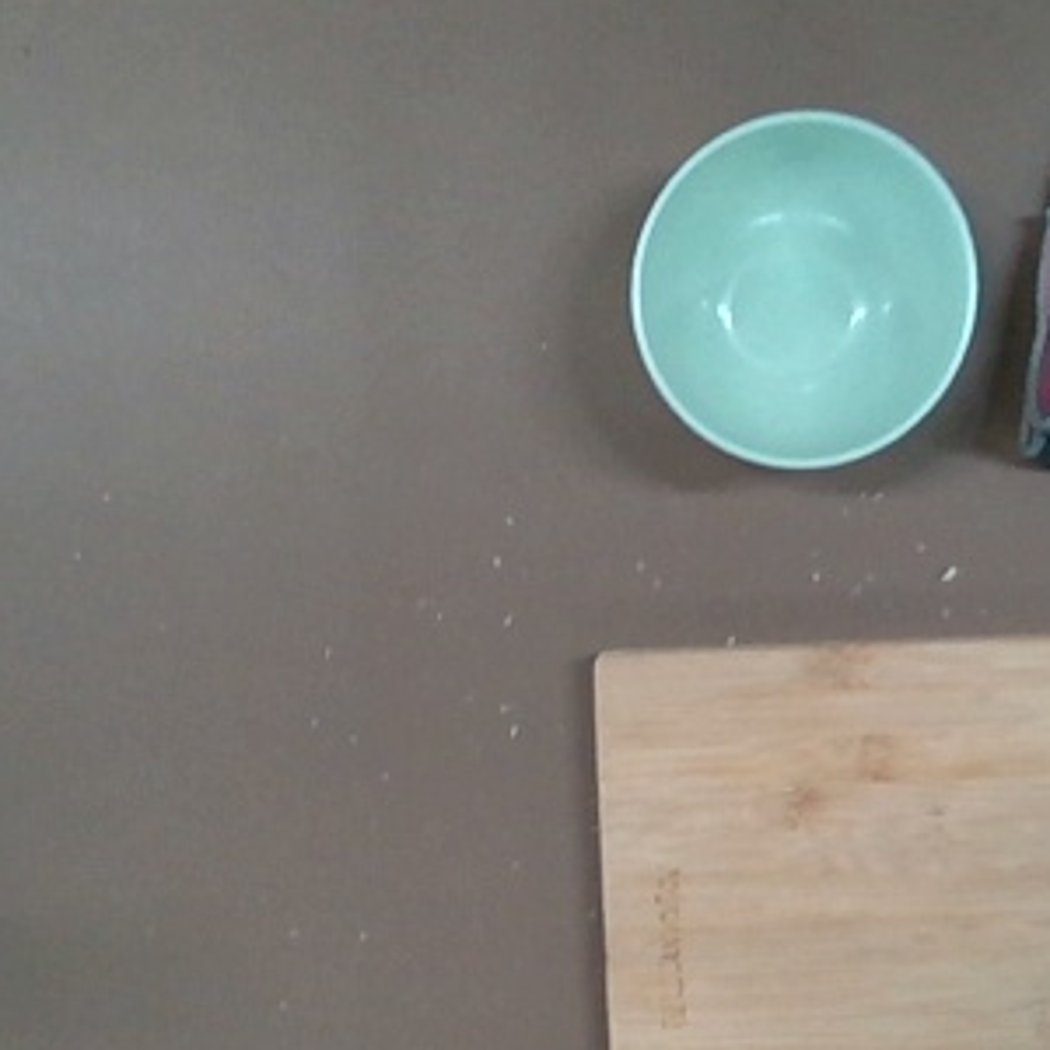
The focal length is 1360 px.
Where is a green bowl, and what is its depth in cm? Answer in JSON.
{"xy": [806, 292], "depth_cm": 50.7}
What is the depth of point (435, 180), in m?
0.517
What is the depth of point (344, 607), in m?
0.545
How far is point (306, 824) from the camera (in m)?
0.560
